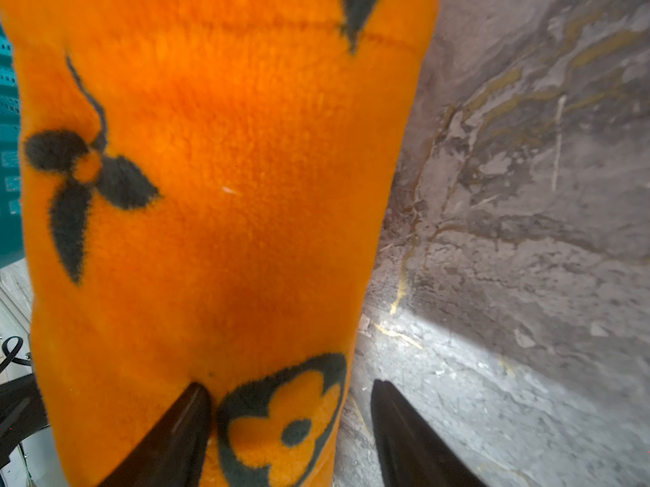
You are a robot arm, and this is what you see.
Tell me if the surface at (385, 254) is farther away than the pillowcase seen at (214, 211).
Yes

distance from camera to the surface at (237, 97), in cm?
6.0 cm

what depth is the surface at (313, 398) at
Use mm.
92 mm

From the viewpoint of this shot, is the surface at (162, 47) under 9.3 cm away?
Yes

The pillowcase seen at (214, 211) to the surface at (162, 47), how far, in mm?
36 mm

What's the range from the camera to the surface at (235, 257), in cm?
7.4 cm

